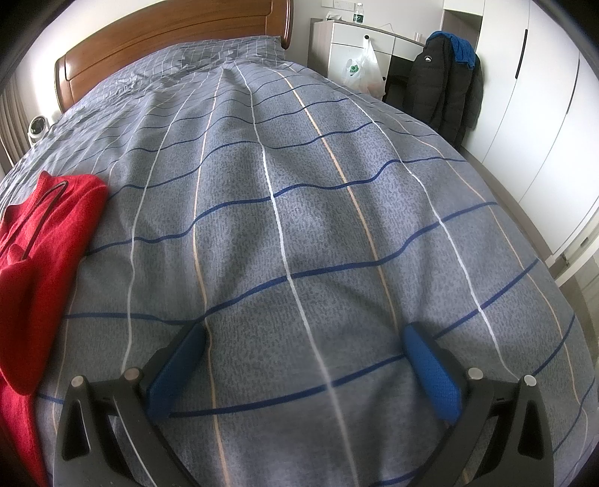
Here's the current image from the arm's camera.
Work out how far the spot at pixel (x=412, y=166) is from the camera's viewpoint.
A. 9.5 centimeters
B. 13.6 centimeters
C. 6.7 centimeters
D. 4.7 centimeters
B
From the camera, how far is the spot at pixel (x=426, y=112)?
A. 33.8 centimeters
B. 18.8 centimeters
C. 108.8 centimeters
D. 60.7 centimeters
C
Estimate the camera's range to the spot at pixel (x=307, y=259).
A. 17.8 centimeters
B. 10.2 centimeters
B
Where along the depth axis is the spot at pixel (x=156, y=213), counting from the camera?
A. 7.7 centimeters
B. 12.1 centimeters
B
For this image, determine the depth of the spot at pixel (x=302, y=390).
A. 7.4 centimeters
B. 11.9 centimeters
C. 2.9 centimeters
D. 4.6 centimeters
A
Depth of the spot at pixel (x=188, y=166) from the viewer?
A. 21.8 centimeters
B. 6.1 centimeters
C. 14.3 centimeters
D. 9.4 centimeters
C
